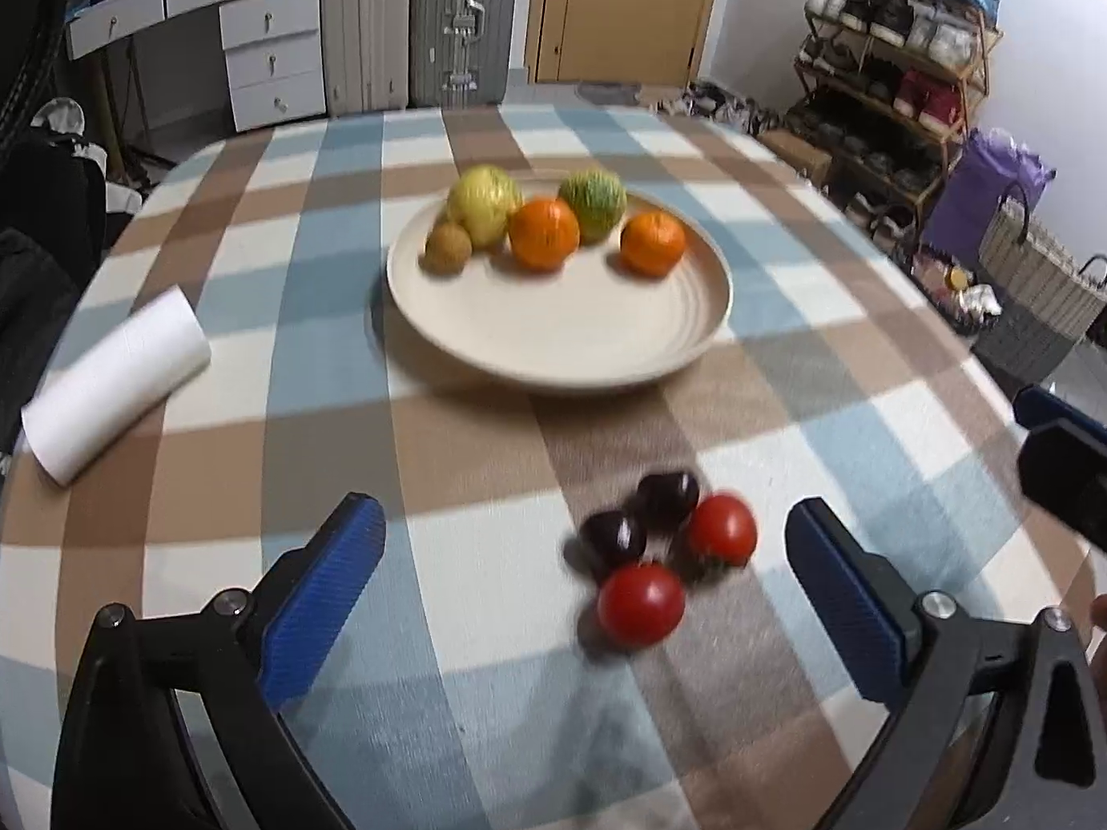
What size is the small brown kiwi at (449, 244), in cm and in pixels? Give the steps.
True span ≈ 3.3 cm
Edges: (441, 277), (455, 222)
Span in pixels = √((455 − 441)² + (277 − 222)²) = 57 px
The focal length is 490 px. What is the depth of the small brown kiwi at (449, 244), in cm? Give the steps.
Depth = focal length × true span / span in pixels = 490 × 3.3 / 57 = 28.4 cm
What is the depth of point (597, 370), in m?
0.25
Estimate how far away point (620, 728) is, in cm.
13.5
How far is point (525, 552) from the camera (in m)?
0.18
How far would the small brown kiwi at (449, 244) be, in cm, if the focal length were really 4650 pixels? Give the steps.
Depth = focal length × true span / span in pixels = 4650 × 3.3 / 57 = 269.2 cm
